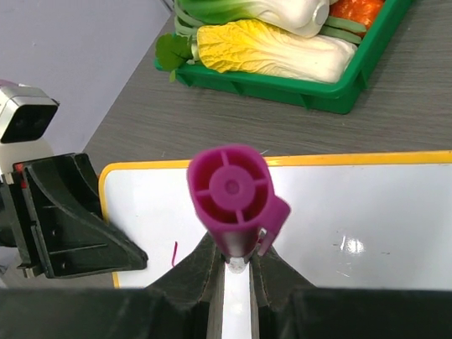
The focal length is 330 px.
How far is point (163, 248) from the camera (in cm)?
25.9
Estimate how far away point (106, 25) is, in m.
0.703
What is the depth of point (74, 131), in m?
0.704
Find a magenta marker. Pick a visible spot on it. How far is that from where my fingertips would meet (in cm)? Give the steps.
Where the fingertips would meet: at (237, 235), depth ≈ 14.9 cm
Magenta marker: at (237, 205), depth ≈ 5.6 cm
Ahead = object depth - fingertip depth = 5.6 - 14.9 = -9.3 cm
Right of the fingertips ≈ 0.2 cm
Down from the fingertips ≈ -1.6 cm
Distance = √(ahead² + right² + down²) = √((-9.3)² + 0.2² + (-1.6)²) = 9.4 cm
